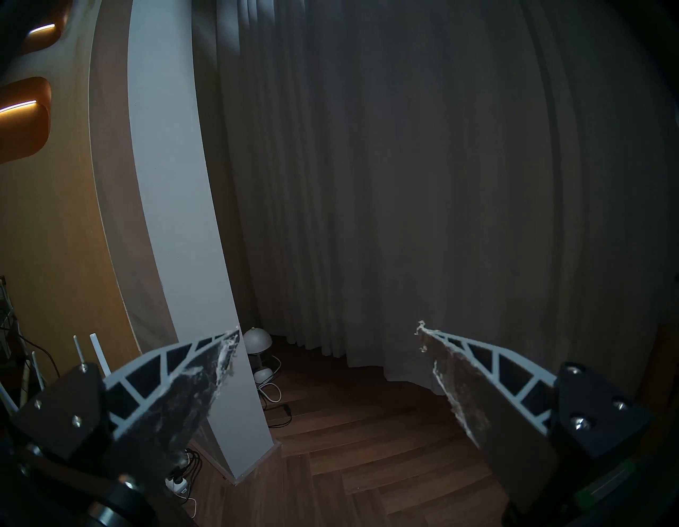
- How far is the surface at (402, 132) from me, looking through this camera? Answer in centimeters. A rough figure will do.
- 101 cm
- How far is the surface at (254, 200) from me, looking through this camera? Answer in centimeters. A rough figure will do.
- 166 cm
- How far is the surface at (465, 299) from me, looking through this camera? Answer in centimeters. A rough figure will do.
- 104 cm
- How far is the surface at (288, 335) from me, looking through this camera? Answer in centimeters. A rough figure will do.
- 178 cm
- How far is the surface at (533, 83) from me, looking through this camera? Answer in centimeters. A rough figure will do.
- 71 cm
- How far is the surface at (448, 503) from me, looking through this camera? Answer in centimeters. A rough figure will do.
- 66 cm
